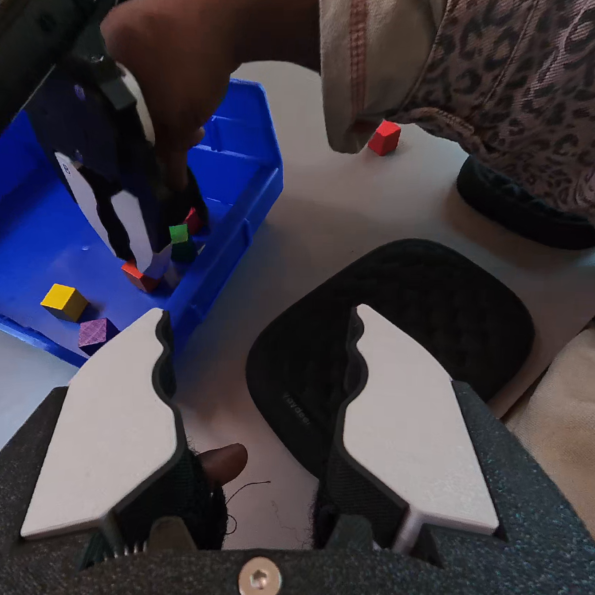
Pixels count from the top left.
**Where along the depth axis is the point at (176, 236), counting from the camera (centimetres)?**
~28.2 centimetres

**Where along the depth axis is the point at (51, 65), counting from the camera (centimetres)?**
~14.0 centimetres

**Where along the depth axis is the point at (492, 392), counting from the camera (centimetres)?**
~22.2 centimetres

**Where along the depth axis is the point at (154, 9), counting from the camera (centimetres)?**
~17.4 centimetres

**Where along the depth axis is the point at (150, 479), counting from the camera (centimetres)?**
~6.2 centimetres

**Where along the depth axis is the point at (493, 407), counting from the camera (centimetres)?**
~23.1 centimetres

